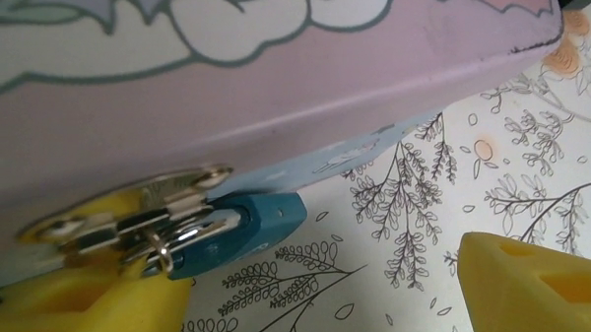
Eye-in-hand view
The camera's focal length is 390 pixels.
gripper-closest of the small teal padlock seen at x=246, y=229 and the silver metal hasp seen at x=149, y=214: the small teal padlock
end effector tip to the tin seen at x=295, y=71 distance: 61mm
